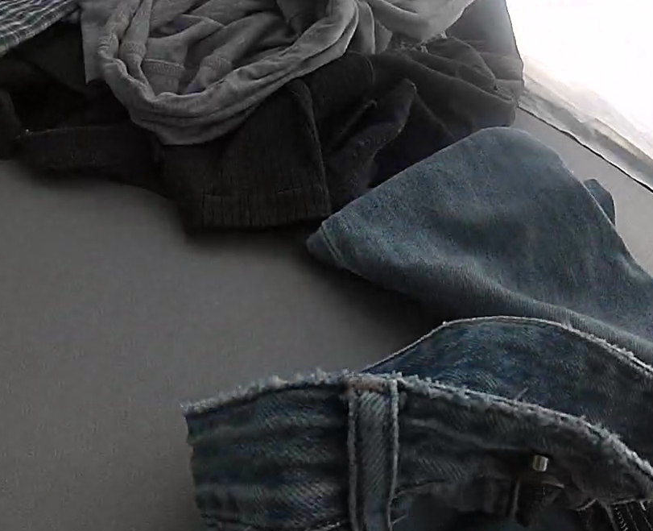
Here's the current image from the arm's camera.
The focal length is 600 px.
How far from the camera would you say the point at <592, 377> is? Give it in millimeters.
~185 millimeters
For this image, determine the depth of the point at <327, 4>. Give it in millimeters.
~371 millimeters
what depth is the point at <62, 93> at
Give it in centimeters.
~38.1 centimeters
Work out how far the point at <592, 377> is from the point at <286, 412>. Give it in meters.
~0.108 meters
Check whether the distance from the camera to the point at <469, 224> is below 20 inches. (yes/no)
Yes
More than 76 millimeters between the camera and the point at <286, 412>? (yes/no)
Yes
